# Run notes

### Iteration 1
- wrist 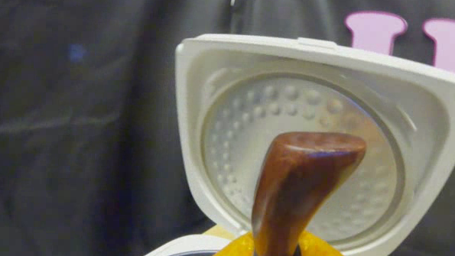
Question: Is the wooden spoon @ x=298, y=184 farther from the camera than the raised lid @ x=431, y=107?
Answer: No


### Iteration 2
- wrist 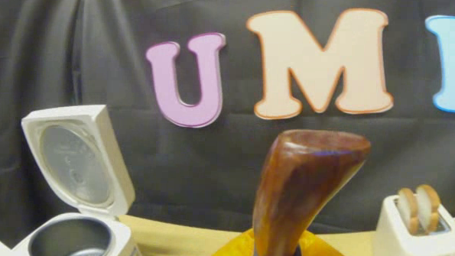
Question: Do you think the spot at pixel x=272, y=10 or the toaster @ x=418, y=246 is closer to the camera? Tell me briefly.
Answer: It looks like the toaster @ x=418, y=246 is nearer.

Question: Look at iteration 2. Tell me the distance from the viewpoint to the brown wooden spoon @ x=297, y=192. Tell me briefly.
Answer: Looks like 2.9 inches.

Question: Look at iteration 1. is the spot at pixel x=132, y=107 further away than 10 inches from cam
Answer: Yes

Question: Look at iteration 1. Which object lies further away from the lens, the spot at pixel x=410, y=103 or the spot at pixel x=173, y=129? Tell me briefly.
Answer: The spot at pixel x=173, y=129 sits farther back.

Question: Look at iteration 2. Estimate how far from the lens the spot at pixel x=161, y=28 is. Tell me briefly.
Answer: It's about 27.6 inches away.

